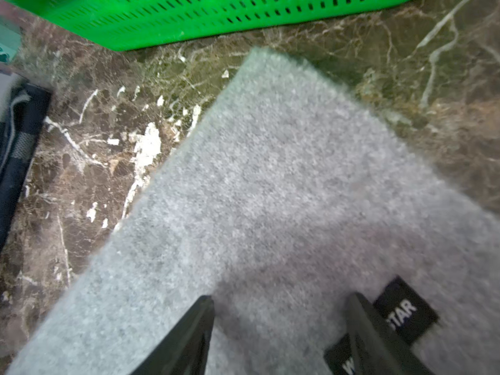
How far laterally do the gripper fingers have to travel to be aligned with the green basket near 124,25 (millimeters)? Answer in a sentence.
Centering the tool tip on the green basket near 124,25 calls for a sideways translation of 123mm left.
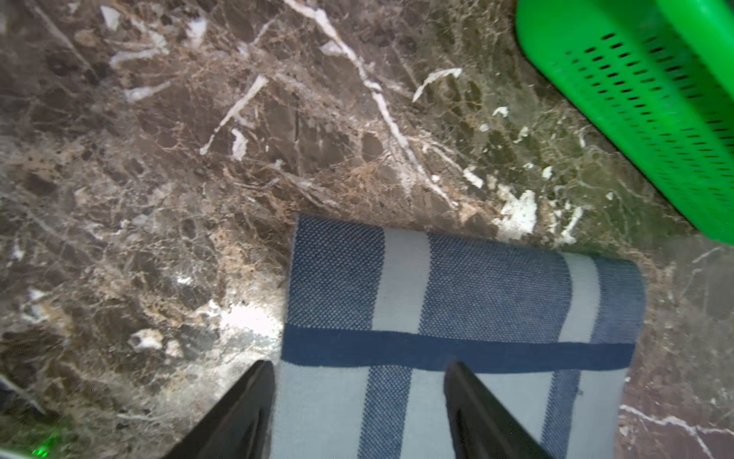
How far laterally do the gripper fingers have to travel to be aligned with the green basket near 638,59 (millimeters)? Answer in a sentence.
Centering the tool tip on the green basket near 638,59 calls for a sideways translation of 148mm right.
